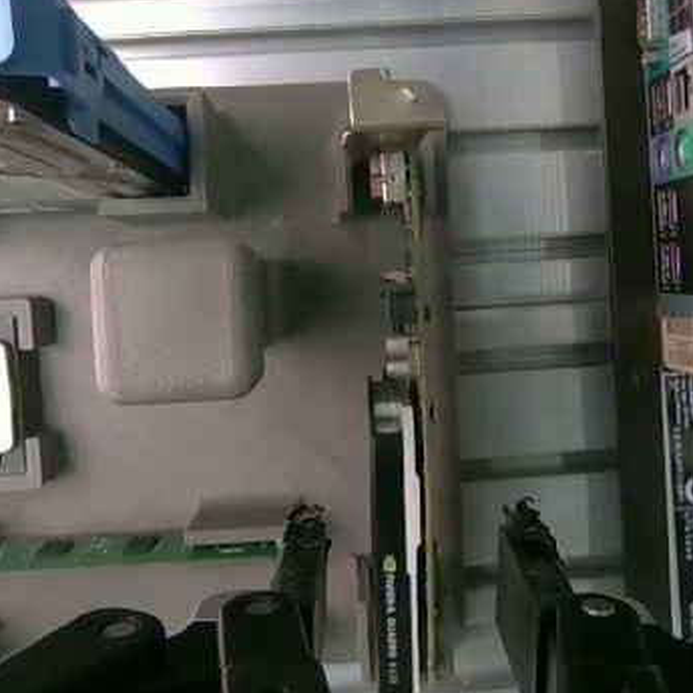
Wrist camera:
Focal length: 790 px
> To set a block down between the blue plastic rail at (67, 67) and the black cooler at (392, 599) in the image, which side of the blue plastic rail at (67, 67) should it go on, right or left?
right
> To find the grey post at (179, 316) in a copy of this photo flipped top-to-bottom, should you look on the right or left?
left
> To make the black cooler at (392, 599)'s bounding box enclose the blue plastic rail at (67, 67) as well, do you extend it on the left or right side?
left
